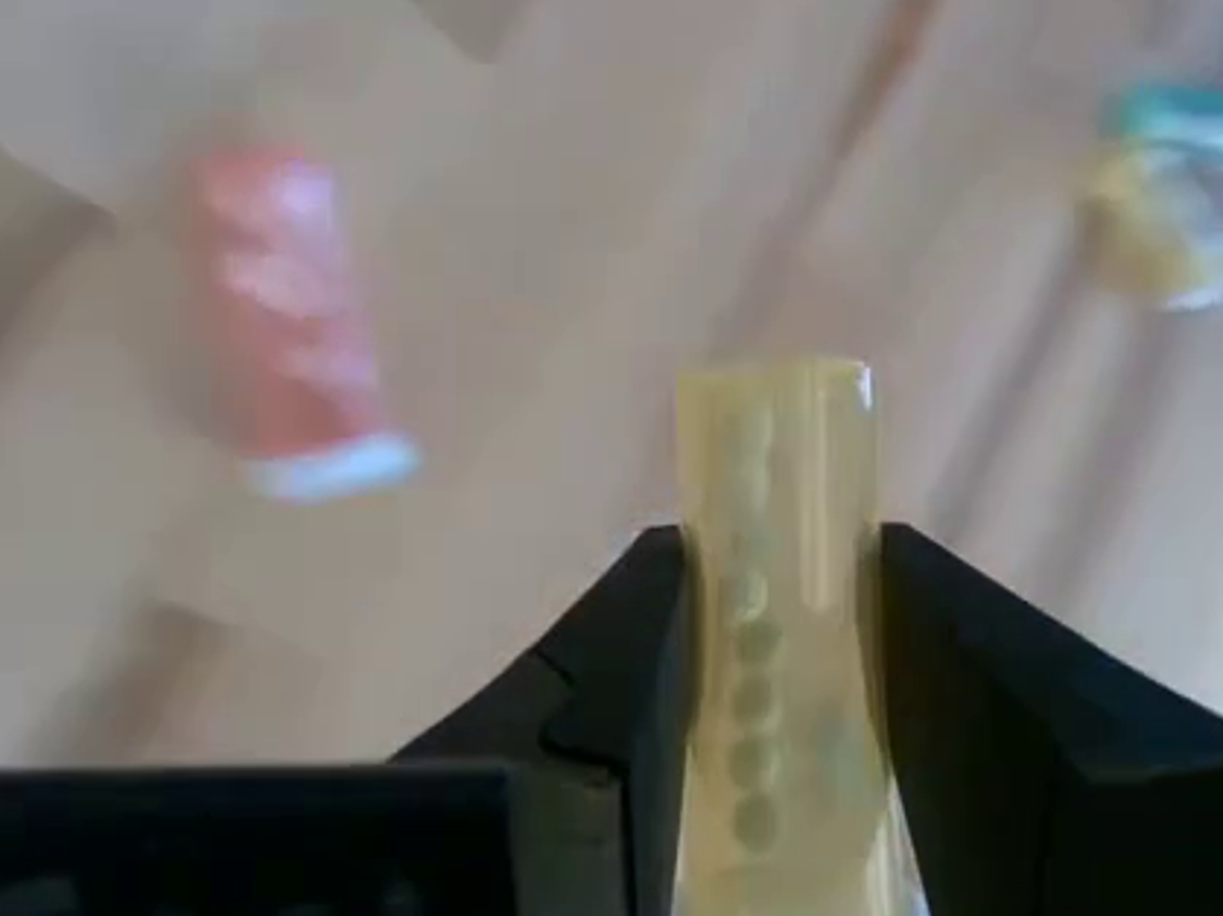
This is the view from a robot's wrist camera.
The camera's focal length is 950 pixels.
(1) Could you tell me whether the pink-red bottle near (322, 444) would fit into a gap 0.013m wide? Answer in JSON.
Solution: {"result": false}
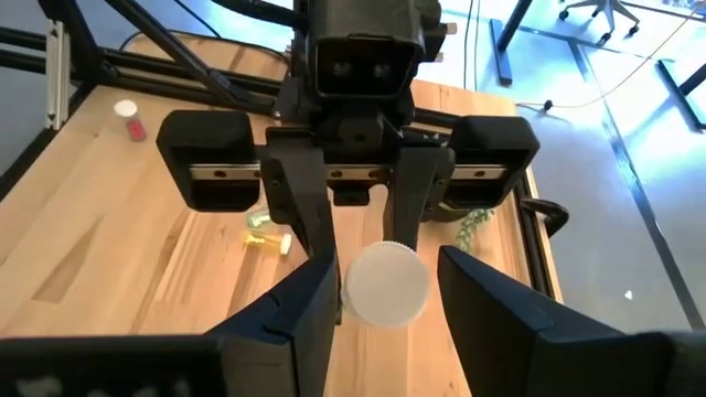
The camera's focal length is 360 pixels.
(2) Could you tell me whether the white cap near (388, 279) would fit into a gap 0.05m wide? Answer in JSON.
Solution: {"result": true}
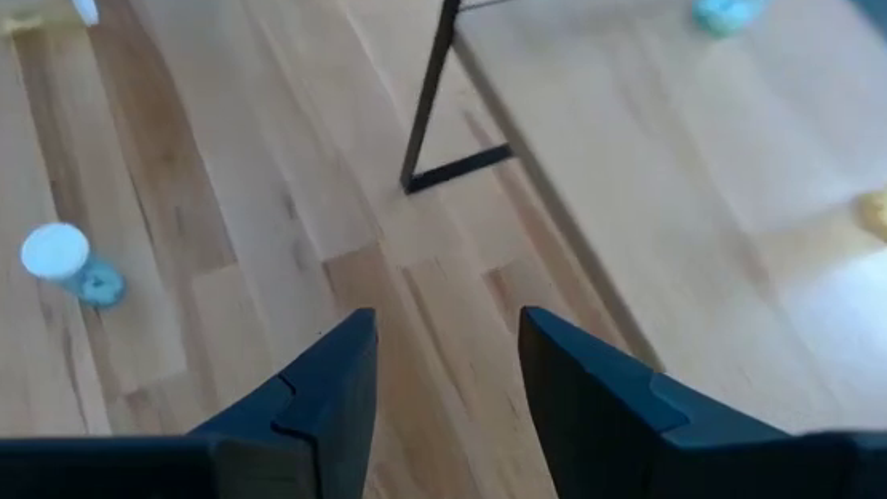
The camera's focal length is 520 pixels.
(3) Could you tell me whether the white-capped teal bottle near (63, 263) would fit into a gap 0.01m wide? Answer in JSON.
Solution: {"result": false}
